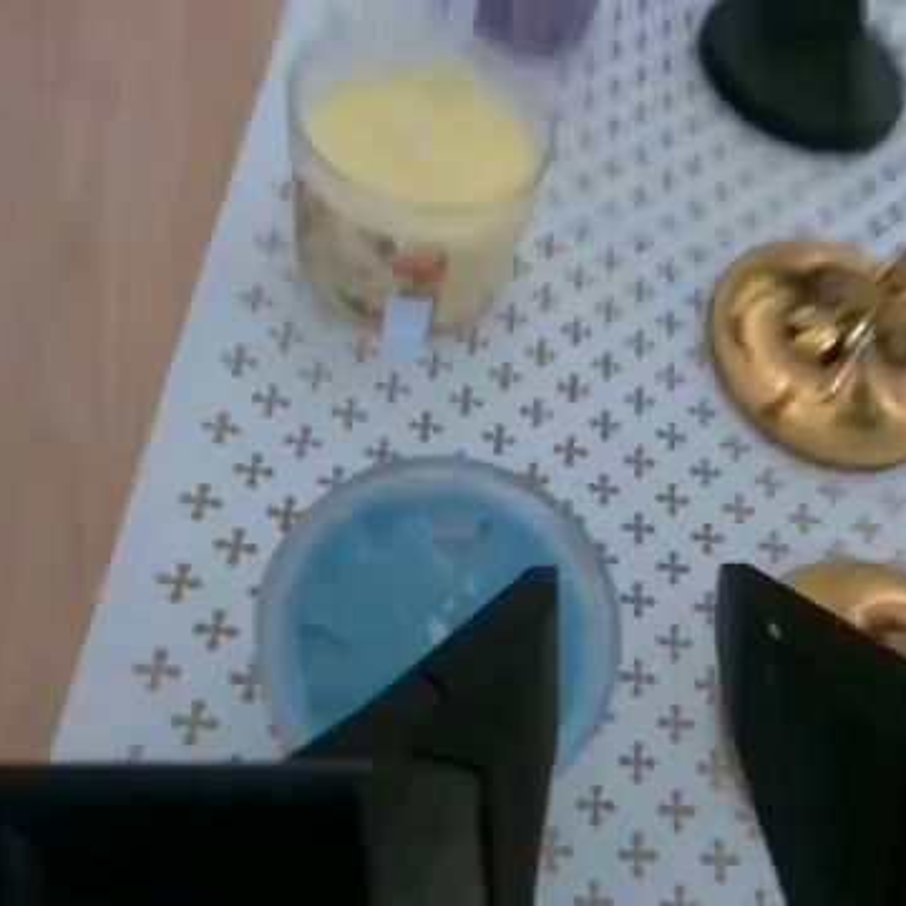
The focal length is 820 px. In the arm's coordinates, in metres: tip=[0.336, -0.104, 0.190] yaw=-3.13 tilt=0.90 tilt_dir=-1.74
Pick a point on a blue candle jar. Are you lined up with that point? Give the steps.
Blue candle jar: at (421, 605)
Spot straight below the gripper: (609, 624)
Gap right in the picture ≈ -0.027 m
Gap up in the picture ≈ 0.000 m
Picture right, in the arm's axes = (cos(yaw), sin(yaw)) = (cos(-3.13), sin(-3.13)) = (-1.000, -0.012)
Picture up, in the arm's axes = (-sin(yaw), cos(yaw)) = (0.012, -1.000)
Move = gap right · picture right + gap up · picture up = -0.027 · (-1.000, -0.012) + 0.000 · (0.012, -1.000) = (0.027, 0.000) m
Target = tip + move = (0.336, -0.104) + (0.027, 0.000) = (0.363, -0.104) m
Length of the move = √(0.027² + 0.000²) = 0.027 m
Lined up (within 0.02 m)? 0.027 ≥ 0.02, so no
